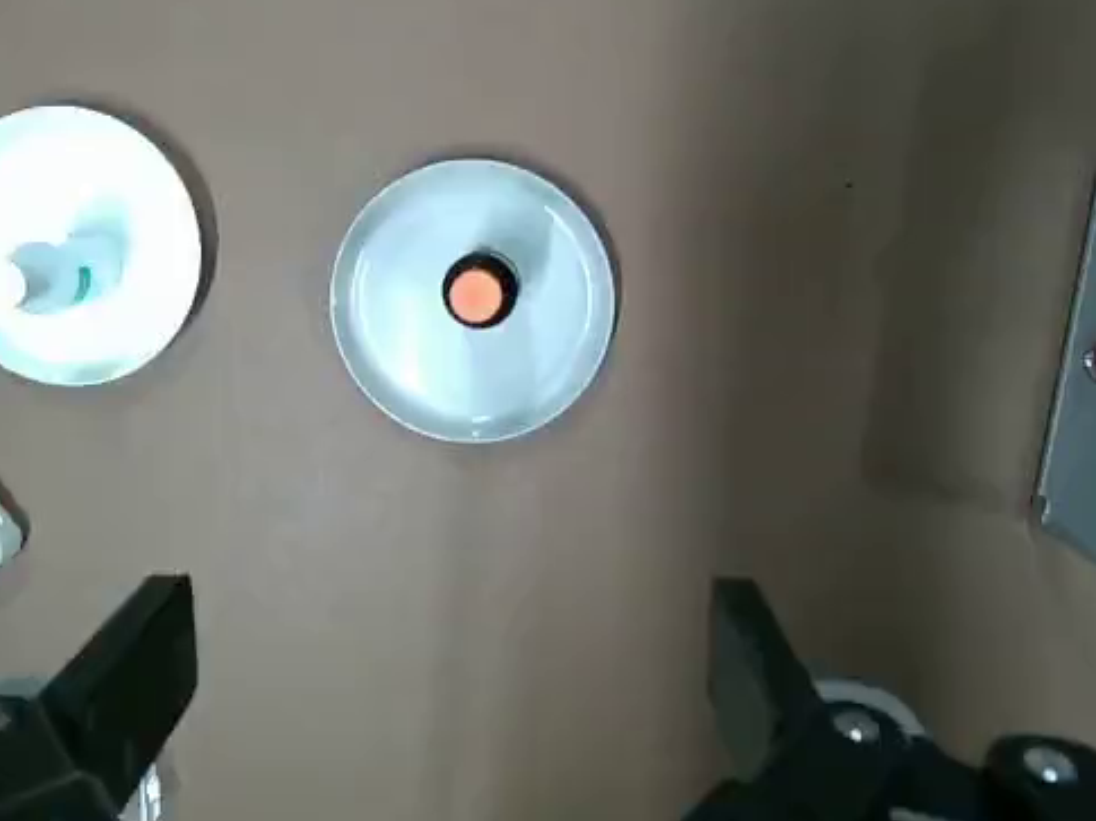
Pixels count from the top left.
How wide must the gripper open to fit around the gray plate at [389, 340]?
The gray plate at [389, 340]: about 18.9 cm.
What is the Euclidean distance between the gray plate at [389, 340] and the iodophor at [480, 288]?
The distance is about 12.5 cm.
